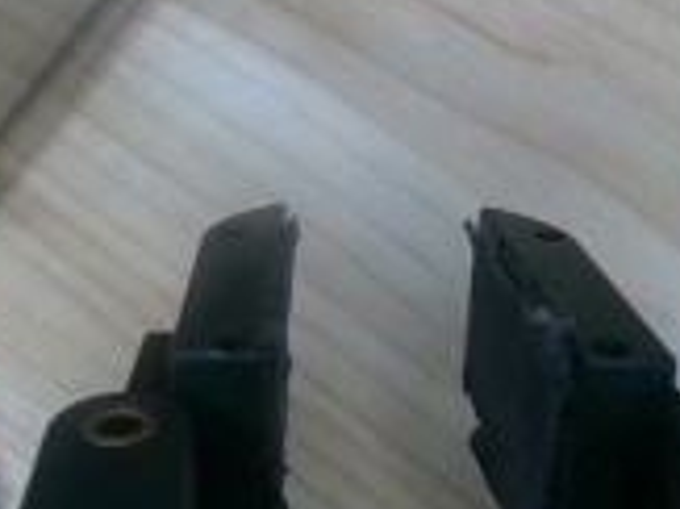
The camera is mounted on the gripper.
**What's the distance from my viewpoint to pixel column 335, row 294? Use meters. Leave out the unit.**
0.148

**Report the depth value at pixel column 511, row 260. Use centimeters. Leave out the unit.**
9.4

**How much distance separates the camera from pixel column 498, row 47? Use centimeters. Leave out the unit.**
16.2

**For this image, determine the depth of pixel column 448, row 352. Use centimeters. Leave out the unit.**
14.6

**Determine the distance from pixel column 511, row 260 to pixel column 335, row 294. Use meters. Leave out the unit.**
0.058

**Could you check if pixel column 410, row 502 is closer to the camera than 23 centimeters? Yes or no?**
yes

